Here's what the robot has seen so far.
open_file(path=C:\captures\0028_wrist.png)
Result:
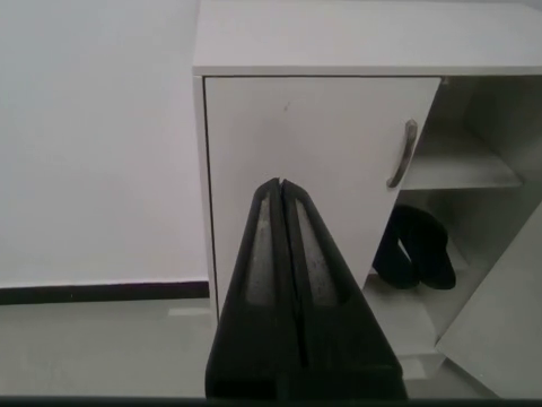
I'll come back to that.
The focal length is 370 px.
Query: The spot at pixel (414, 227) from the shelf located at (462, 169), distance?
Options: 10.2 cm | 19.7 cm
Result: 19.7 cm
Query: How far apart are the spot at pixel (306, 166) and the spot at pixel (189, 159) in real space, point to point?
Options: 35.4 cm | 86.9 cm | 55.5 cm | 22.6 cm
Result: 35.4 cm
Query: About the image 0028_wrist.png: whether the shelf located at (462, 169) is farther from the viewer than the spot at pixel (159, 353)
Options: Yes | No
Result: No
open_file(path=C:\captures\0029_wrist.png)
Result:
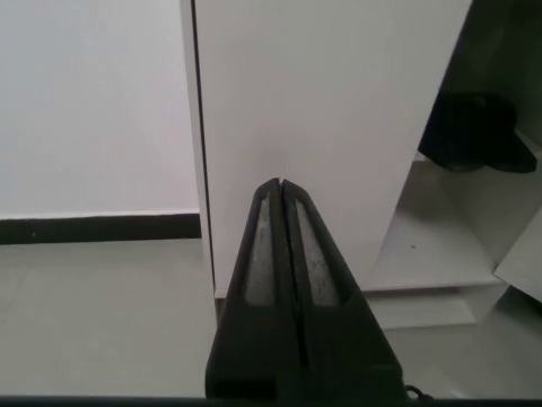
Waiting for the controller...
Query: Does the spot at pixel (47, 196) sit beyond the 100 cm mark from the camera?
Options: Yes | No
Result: No
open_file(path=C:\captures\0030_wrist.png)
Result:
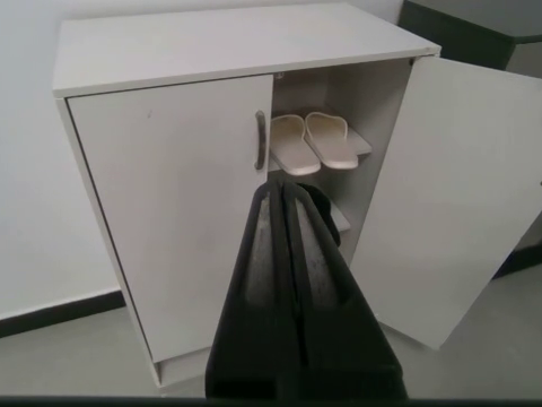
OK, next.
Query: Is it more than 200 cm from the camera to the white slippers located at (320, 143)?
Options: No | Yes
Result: No
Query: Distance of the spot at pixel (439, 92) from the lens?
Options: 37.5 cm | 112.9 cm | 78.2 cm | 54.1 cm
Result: 54.1 cm
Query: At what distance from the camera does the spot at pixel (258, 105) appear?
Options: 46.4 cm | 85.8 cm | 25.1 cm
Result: 46.4 cm
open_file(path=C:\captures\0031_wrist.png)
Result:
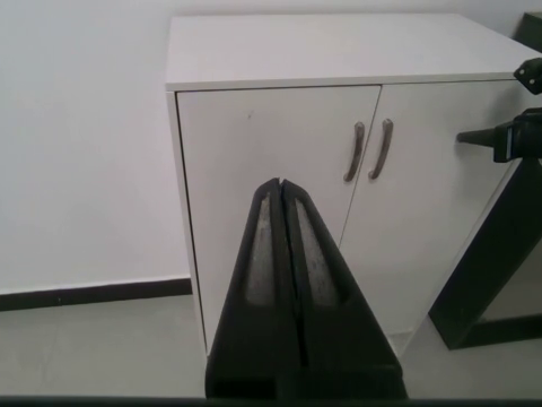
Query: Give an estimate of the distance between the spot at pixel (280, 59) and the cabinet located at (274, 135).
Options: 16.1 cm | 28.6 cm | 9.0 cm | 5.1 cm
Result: 9.0 cm
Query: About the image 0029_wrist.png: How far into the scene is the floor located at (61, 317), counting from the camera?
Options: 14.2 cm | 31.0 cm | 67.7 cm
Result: 67.7 cm
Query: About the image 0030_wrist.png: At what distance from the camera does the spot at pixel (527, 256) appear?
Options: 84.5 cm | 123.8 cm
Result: 123.8 cm
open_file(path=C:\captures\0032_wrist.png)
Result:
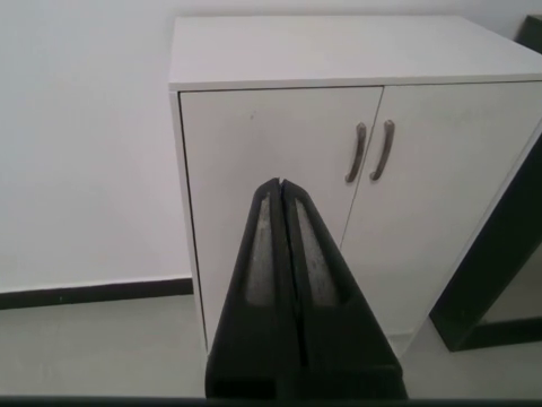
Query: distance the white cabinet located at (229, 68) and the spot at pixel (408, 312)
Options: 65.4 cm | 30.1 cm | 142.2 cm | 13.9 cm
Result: 65.4 cm
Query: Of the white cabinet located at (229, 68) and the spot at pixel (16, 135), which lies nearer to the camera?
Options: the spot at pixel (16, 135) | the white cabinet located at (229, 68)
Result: the white cabinet located at (229, 68)
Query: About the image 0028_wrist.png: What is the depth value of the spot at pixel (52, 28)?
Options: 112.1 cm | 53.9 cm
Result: 53.9 cm
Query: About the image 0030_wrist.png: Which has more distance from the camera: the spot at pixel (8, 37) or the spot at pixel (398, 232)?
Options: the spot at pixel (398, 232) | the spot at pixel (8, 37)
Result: the spot at pixel (398, 232)
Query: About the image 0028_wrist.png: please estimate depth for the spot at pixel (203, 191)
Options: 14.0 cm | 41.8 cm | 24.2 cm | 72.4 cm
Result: 41.8 cm
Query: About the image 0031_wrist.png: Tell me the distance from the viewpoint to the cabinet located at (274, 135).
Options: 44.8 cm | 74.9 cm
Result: 44.8 cm
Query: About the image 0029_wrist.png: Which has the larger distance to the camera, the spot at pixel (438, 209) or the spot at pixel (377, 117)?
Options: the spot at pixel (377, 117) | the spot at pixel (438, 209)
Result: the spot at pixel (438, 209)
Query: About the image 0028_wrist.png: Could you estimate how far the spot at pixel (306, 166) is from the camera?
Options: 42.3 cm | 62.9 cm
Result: 42.3 cm
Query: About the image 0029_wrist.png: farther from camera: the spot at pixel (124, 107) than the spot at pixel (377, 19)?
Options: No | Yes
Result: Yes
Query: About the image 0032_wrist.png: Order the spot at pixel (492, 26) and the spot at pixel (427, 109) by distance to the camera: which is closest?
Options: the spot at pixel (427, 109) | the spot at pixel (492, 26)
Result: the spot at pixel (427, 109)
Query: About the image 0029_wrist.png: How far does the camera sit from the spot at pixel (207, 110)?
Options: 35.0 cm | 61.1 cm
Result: 35.0 cm
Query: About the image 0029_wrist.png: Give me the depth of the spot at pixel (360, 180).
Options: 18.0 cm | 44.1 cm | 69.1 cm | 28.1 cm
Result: 44.1 cm
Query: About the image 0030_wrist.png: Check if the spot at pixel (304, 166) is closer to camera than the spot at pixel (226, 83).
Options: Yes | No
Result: No
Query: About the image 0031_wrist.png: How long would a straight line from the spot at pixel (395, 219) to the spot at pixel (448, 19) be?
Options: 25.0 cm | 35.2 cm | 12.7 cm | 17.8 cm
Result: 35.2 cm
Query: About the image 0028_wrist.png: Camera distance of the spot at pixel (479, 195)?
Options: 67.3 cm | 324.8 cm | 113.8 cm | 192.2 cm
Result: 67.3 cm
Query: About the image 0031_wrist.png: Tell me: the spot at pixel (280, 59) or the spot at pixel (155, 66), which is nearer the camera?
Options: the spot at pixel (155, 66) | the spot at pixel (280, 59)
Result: the spot at pixel (280, 59)
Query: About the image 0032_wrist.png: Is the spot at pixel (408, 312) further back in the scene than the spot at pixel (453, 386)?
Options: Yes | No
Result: No
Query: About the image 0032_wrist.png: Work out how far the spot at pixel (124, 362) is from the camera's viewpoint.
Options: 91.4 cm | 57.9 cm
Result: 91.4 cm
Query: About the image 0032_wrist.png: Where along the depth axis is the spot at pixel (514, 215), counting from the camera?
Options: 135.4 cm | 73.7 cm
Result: 73.7 cm
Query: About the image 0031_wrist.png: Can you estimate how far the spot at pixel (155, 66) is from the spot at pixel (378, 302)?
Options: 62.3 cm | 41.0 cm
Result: 62.3 cm
